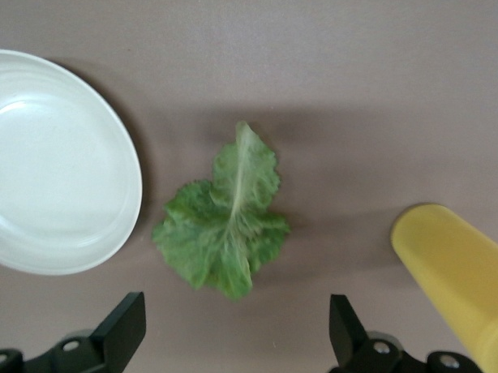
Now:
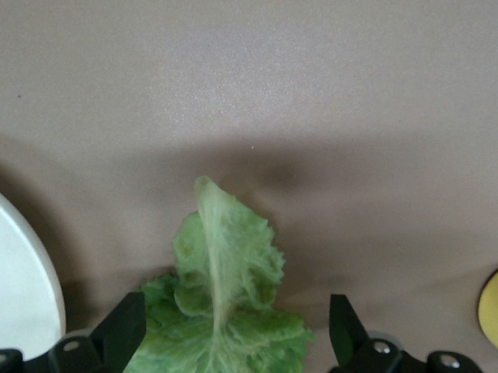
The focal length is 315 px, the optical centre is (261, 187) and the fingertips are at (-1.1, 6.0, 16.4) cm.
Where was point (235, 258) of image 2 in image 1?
[252, 173]
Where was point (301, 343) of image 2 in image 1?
[280, 235]
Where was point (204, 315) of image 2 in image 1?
[226, 206]
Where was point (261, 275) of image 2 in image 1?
[264, 187]
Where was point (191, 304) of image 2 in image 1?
[219, 198]
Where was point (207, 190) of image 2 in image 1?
[243, 129]
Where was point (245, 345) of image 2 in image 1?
[248, 227]
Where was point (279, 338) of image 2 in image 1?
[269, 226]
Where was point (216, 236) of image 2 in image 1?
[244, 157]
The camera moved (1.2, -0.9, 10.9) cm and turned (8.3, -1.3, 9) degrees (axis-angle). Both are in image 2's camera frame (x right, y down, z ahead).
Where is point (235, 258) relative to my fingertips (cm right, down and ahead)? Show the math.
In image 1: (252, 173)
Lens distortion: small
Corrected for the turn = (252, 173) rotated by (-8.3, 1.3, -9) degrees = (261, 220)
Shift in y = 220 - 258 = -38 px
Pixels from centre = 220 - 187 = 33 px
Depth = (focal length * move down - pixels from centre * move ahead) / shift = (315 * (-0.9) - 33 * 10.9) / (-38) = (-283.5 - 359.7) / (-38) = -643.2 / (-38) = 16.9 cm
Right of the camera = (x - centre x) * depth / focal length = (235 - 261) * 16.9 / 315 = -1.4 cm
Down from the camera = (y - centre y) * depth / focal length = (258 - 187) * 16.9 / 315 = 3.8 cm
Offset = (right, down, depth) - fingertips = (-1.4, 3.8, 16.9) - (-1.1, 6.0, 16.4) = (-0.3, -2.2, 0.5) cm
Between the fingers? no
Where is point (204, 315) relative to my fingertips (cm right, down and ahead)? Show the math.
In image 1: (226, 206)
Lens distortion: small
Corrected for the turn = (226, 206) rotated by (-8.3, 1.3, -9) degrees = (240, 257)
Shift in y = 257 - 315 = -58 px
Pixels from centre = 257 - 187 = 70 px
Depth = (focal length * move down - pixels from centre * move ahead) / shift = (315 * (-0.9) - 70 * 10.9) / (-58) = (-283.5 - 763) / (-58) = -1046.5 / (-58) = 18.0 cm
Right of the camera = (x - centre x) * depth / focal length = (204 - 261) * 18.0 / 315 = -3.3 cm
Down from the camera = (y - centre y) * depth / focal length = (315 - 187) * 18.0 / 315 = 7.3 cm
Offset = (right, down, depth) - fingertips = (-3.3, 7.3, 18.0) - (-1.1, 6.0, 16.4) = (-2.2, 1.3, 1.6) cm
Between the fingers? no
